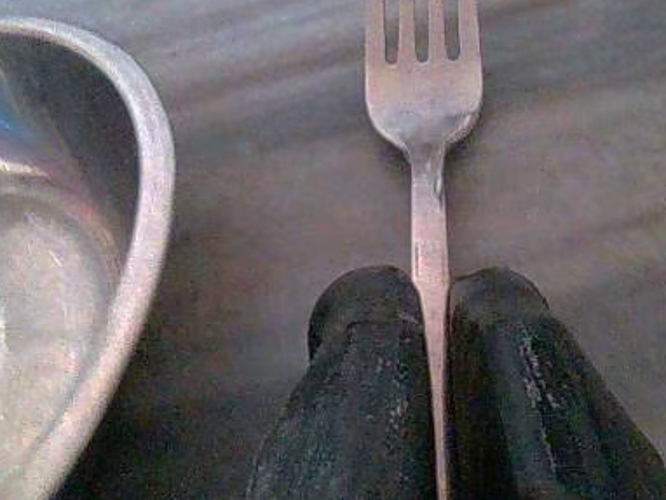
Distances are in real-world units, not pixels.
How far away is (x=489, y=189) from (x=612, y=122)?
26 millimetres

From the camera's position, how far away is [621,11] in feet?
0.472

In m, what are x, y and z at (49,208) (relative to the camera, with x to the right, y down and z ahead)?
(-0.056, -0.008, 0.141)

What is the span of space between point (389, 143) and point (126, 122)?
4.7 centimetres

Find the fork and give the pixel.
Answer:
(422, 93)

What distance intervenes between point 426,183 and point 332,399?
0.199 ft

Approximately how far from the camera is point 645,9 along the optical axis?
0.143 m

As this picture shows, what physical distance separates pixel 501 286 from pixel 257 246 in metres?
0.045

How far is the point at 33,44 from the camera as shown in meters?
0.132

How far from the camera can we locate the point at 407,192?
0.405ft

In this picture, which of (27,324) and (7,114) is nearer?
(27,324)

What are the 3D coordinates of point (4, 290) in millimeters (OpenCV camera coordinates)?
(-60, 7, 131)

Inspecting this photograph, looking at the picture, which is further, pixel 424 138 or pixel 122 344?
pixel 424 138

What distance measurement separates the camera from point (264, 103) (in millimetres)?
149

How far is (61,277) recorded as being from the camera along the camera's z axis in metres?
0.129

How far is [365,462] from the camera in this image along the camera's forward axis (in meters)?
0.060

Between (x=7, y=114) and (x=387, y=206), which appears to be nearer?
(x=387, y=206)

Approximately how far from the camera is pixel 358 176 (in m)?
0.128
